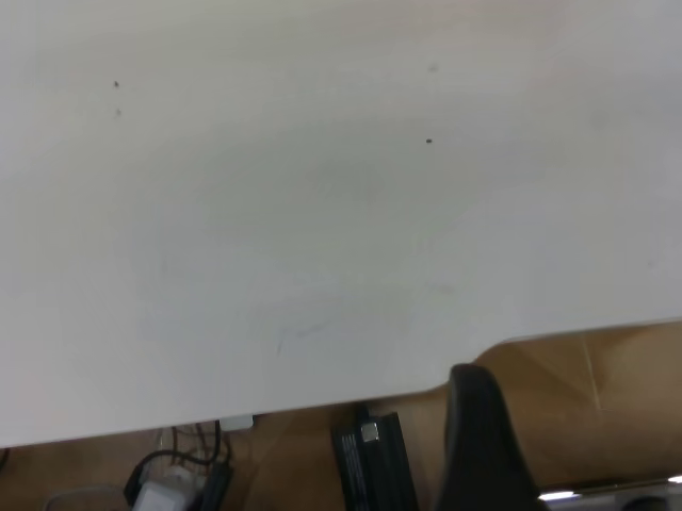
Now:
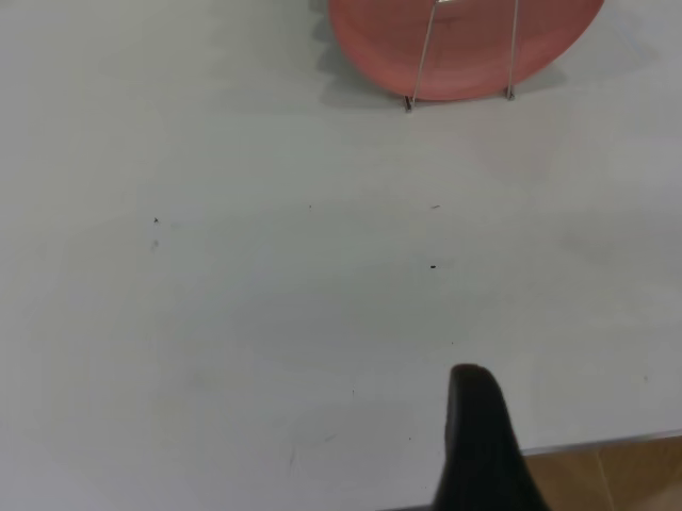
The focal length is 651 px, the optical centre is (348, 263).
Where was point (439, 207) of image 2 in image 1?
[436, 68]
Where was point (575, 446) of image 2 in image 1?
[569, 333]
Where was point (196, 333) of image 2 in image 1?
[168, 215]
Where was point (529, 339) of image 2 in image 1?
[527, 221]
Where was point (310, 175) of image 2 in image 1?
[288, 27]
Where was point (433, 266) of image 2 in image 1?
[428, 141]
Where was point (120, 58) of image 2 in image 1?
out of view
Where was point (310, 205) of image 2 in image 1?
[289, 66]
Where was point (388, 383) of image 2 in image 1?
[376, 270]
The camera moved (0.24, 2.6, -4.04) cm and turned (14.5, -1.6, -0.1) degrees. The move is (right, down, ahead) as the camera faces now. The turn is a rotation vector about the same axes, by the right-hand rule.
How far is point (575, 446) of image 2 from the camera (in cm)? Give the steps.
In image 1: (569, 333)
Lens distortion: small
With the camera's turn undone = (569, 333) rotated by (-14.5, 1.6, 0.1) degrees = (604, 510)
Disparity in y = 510 - 446 = 64 px
Pixels from centre = 510 - 263 = 247 px
Depth = (focal length * move down - pixels from centre * move ahead) / disparity = (651 * 2.6 - 247 * (-4.04)) / 64 = (1692.6 - (-997.88)) / 64 = 2690.48 / 64 = 42.0 cm
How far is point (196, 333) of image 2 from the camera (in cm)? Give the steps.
In image 1: (168, 215)
Lens distortion: small
With the camera's turn undone = (168, 215) rotated by (-14.5, 1.6, 0.1) degrees = (185, 381)
Disparity in y = 381 - 333 = 48 px
Pixels from centre = 381 - 263 = 118 px
Depth = (focal length * move down - pixels from centre * move ahead) / disparity = (651 * 2.6 - 118 * (-4.04)) / 48 = (1692.6 - (-476.72)) / 48 = 2169.32 / 48 = 45.2 cm
